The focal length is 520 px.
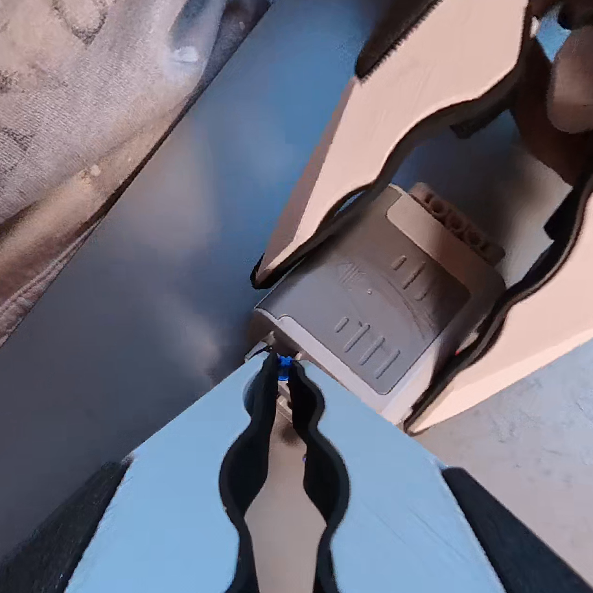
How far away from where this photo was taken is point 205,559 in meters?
0.070

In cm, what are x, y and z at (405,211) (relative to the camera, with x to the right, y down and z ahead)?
(3.5, -2.3, 18.0)

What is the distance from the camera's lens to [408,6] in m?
0.149

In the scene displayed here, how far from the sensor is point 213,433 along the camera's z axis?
0.331 feet

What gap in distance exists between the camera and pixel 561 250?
0.148 metres

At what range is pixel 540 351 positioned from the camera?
0.149m

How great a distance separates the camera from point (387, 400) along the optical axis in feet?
0.494

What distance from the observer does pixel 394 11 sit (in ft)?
0.496

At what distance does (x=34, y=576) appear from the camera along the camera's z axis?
6.6cm

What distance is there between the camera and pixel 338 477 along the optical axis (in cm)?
9.0
